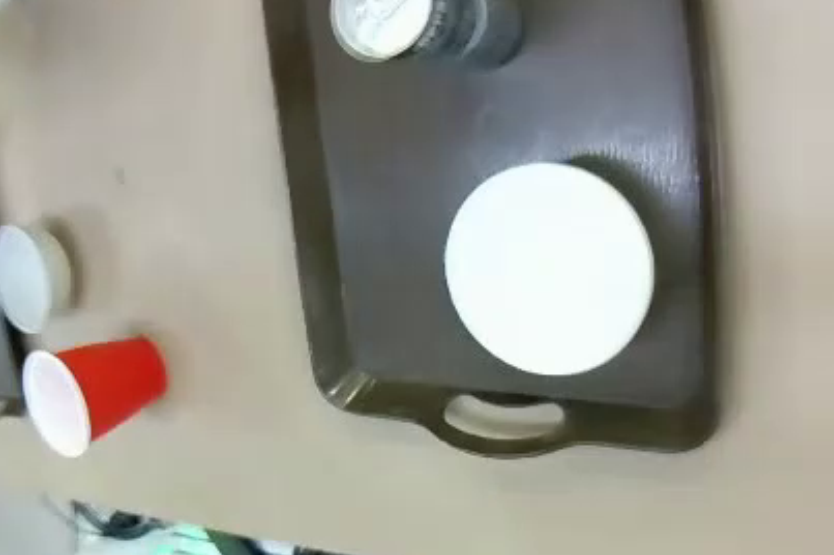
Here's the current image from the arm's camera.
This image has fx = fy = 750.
- To push the cup off the nearer of the photo's left and right edges, which side of it do I poke, right or left?
(1) right
(2) left
- 1
- If the photo were mistakenly rotated 180 degrees and then flipped left-to-right, which side of centre would the tray at x=605, y=90 be on, left or right?
(1) right
(2) left
- 1
- Should the camera swing left or right to bring the cup toward the centre of the view?
(1) right
(2) left
- 2
